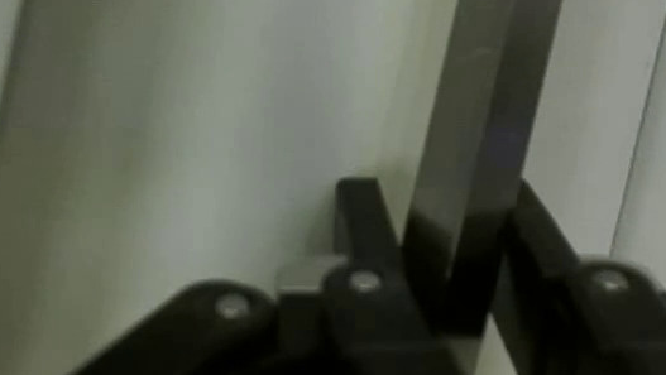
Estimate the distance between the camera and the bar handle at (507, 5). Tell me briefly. Estimated at 6.4 inches.
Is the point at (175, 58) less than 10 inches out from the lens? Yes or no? yes
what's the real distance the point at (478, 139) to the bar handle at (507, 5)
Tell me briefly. About 0.9 inches.
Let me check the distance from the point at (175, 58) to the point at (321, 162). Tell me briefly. Approximately 1.4 inches.
